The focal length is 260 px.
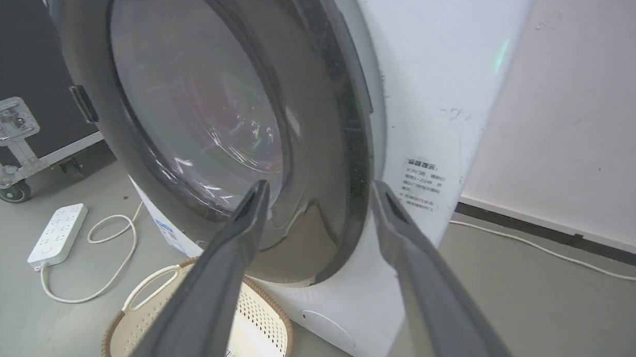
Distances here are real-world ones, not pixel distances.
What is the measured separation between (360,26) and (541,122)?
0.669m

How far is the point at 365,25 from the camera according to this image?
0.165 meters

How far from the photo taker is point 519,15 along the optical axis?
0.129 m

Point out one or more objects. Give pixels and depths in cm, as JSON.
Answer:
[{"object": "small printed label", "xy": [423, 184], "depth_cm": 20.9}]

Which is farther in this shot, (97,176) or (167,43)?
(97,176)

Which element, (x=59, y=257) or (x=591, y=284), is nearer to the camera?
(x=591, y=284)

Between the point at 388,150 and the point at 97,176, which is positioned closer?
the point at 388,150

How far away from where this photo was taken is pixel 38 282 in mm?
651

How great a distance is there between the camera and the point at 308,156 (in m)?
0.196

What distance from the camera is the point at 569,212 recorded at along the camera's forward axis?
0.665 meters

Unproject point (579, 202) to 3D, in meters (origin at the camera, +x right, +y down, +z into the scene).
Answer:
(0.678, 0.062, 0.641)

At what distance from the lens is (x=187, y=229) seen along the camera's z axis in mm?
435

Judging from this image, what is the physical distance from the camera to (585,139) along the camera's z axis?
56.7 centimetres

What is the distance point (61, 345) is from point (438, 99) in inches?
33.99

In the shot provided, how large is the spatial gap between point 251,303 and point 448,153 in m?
0.498

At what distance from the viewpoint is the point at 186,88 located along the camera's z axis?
34.5 cm

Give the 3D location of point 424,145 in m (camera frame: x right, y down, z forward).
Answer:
(0.079, -0.025, 0.191)

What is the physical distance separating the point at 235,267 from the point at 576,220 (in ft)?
3.074
